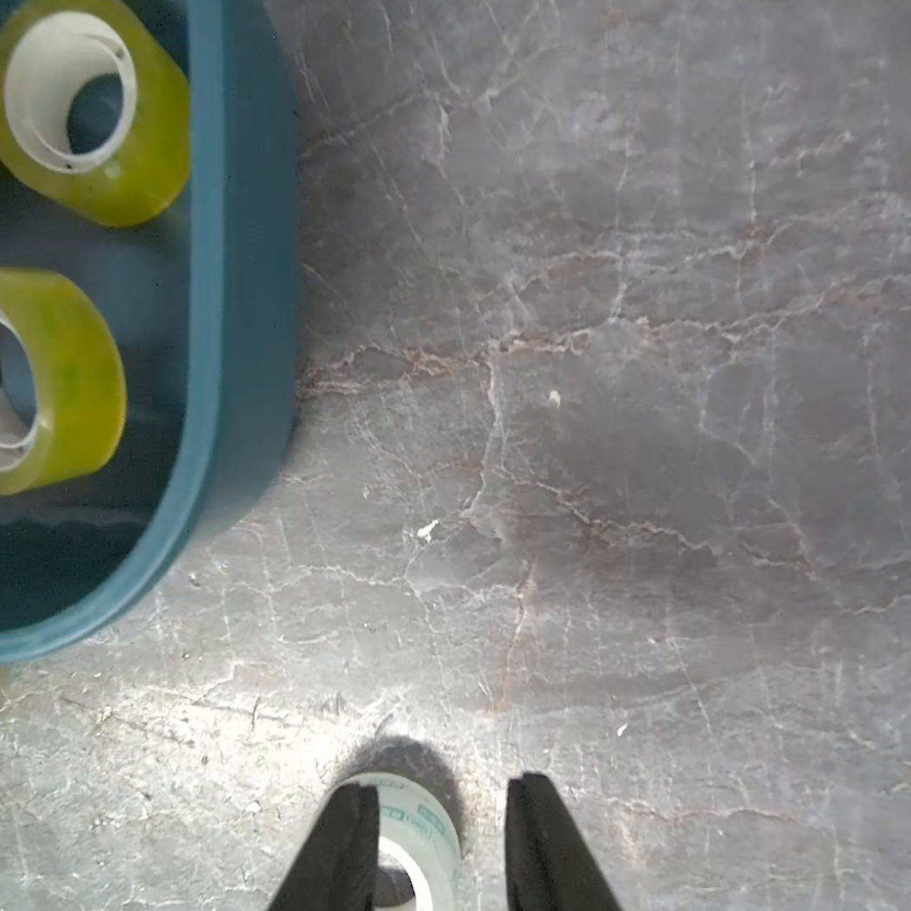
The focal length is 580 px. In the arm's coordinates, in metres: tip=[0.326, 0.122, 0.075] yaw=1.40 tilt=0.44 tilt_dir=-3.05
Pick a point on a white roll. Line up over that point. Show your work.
White roll: at (417, 831)
Spot straight below the gripper: (475, 685)
Offset right in the picture ≈ -0.013 m
Offset up in the picture ≈ -0.031 m
Picture right, in the arm's axes = (cos(yaw), sin(yaw)) = (cos(1.40), sin(1.40)) = (0.170, 0.985)
Picture up, in the arm's axes = (-sin(yaw), cos(yaw)) = (-0.985, 0.170)
Move = offset right * picture right + offset up * picture up = -0.013 * (0.170, 0.985) + (-0.031) * (-0.985, 0.170) = (0.028, -0.018) m
New position = tip + move = (0.326, 0.122) + (0.028, -0.018) = (0.354, 0.104) m
Length of the move = sqrt(0.028^2 + (-0.018)^2) = 0.033 m
Already lined up (within 0.02 m)? 0.033 >= 0.02, so no
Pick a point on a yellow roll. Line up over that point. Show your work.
Yellow roll: at (5, 456)
Spot straight below the gripper: (475, 685)
Offset right in the picture ≈ -0.101 m
Offset up in the picture ≈ 0.058 m
Picture right, in the arm's axes = (cos(yaw), sin(yaw)) = (cos(1.40), sin(1.40)) = (0.170, 0.985)
Picture up, in the arm's axes = (-sin(yaw), cos(yaw)) = (-0.985, 0.170)
Move = offset right * picture right + offset up * picture up = -0.101 * (0.170, 0.985) + 0.058 * (-0.985, 0.170) = (-0.074, -0.090) m
New position = tip + move = (0.326, 0.122) + (-0.074, -0.090) = (0.252, 0.032) m
Length of the move = sqrt((-0.074)^2 + (-0.090)^2) = 0.117 m
Already lined up (within 0.02 m)? 0.117 >= 0.02, so no
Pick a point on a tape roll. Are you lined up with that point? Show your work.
Tape roll: at (69, 45)
Spot straight below the gripper: (475, 685)
Offset right in the picture ≈ -0.104 m
Offset up in the picture ≈ 0.155 m
Picture right, in the arm's axes = (cos(yaw), sin(yaw)) = (cos(1.40), sin(1.40)) = (0.170, 0.985)
Picture up, in the arm's axes = (-sin(yaw), cos(yaw)) = (-0.985, 0.170)
Move = offset right * picture right + offset up * picture up = -0.104 * (0.170, 0.985) + 0.155 * (-0.985, 0.170) = (-0.170, -0.076) m
New position = tip + move = (0.326, 0.122) + (-0.170, -0.076) = (0.156, 0.046) m
Length of the move = sqrt((-0.170)^2 + (-0.076)^2) = 0.186 m
Lined up (within 0.02 m)? 0.186 >= 0.02, so no
